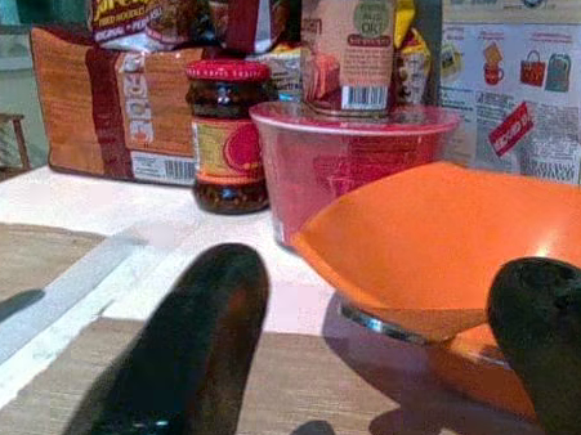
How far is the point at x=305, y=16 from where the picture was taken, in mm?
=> 316 mm
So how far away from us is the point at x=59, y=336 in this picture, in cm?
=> 24.0 cm
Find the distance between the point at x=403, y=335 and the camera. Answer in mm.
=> 111 mm
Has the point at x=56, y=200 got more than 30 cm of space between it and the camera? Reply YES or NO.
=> YES
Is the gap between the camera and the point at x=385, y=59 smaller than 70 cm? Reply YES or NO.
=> YES
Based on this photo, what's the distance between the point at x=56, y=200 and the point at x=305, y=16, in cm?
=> 25.0 cm
